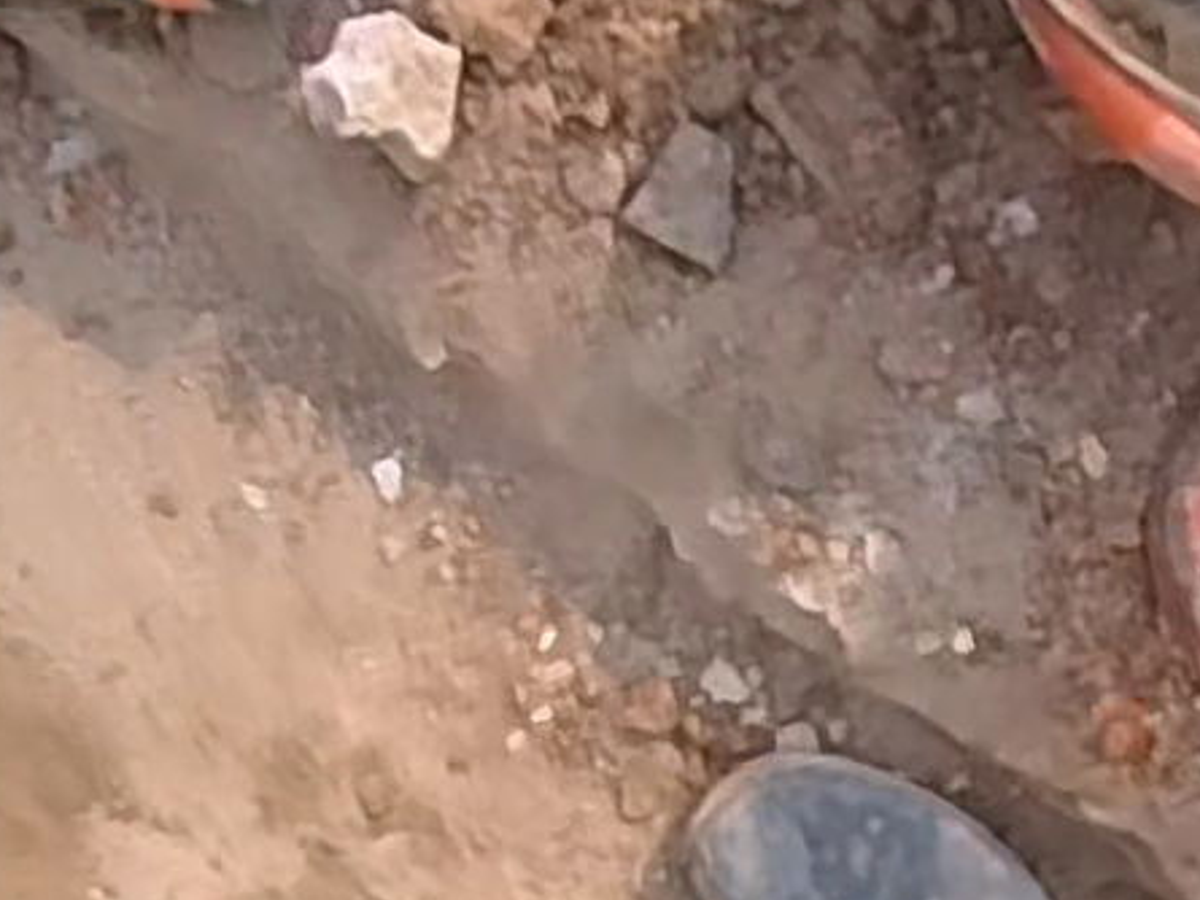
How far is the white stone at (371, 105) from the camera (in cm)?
63.4
